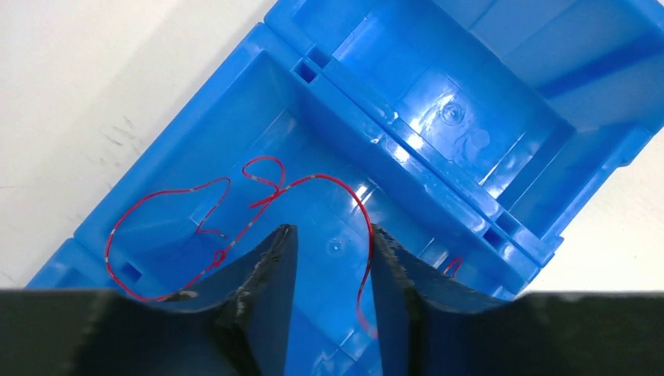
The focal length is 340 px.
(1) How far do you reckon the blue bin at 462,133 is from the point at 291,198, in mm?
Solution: The segment joining the blue bin at 462,133 and the point at 291,198 has a length of 156 mm.
